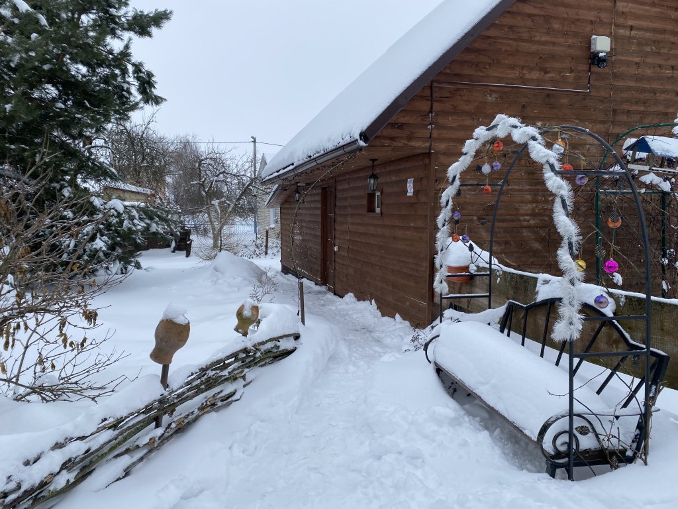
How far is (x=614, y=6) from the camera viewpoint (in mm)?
6816

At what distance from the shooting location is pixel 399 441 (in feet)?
10.7

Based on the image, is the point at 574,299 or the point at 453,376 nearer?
the point at 574,299

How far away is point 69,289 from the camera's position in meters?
3.22

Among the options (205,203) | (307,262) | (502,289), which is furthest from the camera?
(205,203)

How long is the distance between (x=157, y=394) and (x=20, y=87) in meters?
6.17

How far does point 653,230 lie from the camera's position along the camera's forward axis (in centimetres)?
723

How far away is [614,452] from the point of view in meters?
2.74

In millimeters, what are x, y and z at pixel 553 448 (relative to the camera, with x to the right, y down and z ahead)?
(1290, 1163, 2672)

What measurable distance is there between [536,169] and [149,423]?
6252 mm

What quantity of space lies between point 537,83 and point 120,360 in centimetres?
665

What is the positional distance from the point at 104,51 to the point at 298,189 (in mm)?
5658

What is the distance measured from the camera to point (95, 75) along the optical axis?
26.7 ft

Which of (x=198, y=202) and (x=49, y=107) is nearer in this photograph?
(x=49, y=107)

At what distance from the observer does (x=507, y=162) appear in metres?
6.75

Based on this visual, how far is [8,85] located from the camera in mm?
6734

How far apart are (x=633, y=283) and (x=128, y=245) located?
30.7 feet

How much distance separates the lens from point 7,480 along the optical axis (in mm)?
2002

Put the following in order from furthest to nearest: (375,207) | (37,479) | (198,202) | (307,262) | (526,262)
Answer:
(198,202)
(307,262)
(375,207)
(526,262)
(37,479)

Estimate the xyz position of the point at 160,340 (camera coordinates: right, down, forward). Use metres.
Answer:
(-1.15, 0.55, 2.87)

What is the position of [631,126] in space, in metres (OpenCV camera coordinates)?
(4.70, -2.06, 7.14)

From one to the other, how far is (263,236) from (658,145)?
2384cm

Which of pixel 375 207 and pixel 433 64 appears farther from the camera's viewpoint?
pixel 375 207
